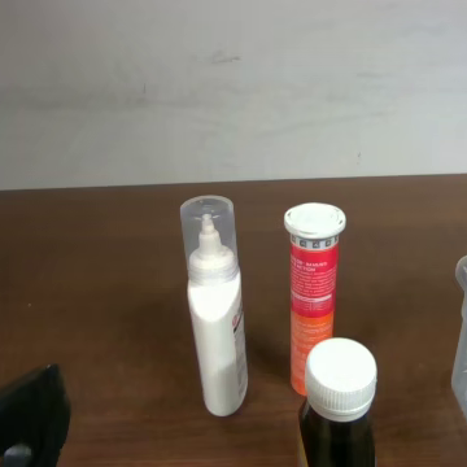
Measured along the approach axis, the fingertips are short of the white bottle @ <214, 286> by 13 centimeters.
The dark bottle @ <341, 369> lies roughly 9 centimeters from the fingertips.
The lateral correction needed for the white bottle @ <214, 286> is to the left.
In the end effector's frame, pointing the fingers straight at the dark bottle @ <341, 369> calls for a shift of 3 centimeters to the right and 6 centimeters down.
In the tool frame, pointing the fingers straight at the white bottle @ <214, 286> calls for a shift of 3 centimeters to the left and 6 centimeters down.
